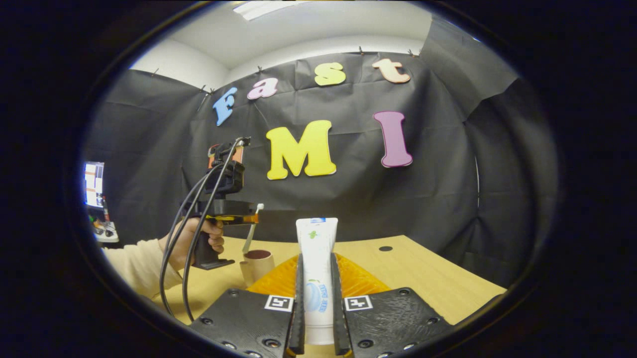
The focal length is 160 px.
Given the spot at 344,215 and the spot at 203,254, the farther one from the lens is the spot at 344,215.
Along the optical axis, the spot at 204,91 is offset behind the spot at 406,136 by 44.6 cm.
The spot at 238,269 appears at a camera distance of 40.6 cm.
